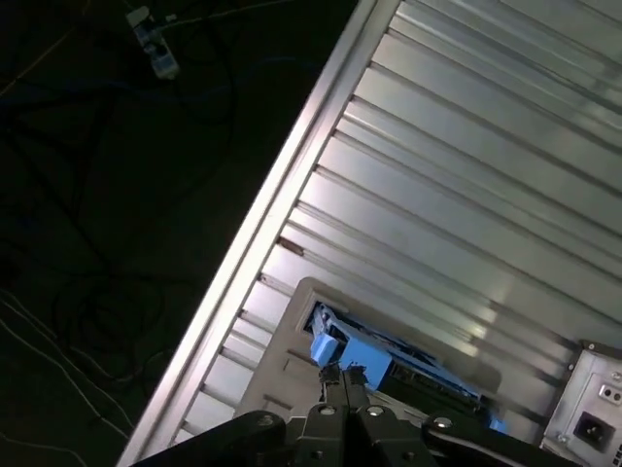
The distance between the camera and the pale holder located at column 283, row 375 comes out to 359 mm.
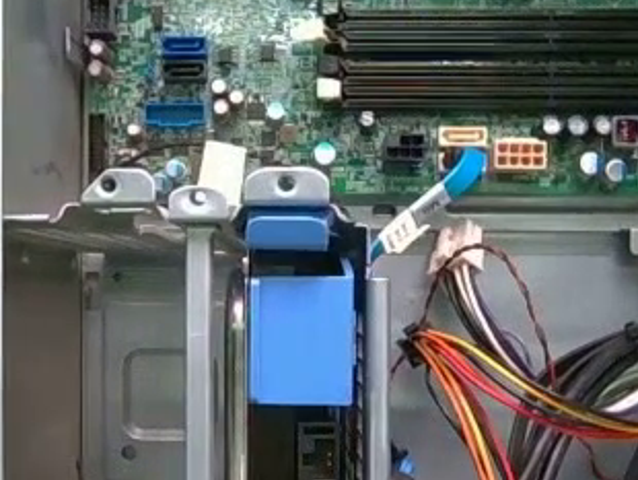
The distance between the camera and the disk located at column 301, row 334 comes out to 167 mm.
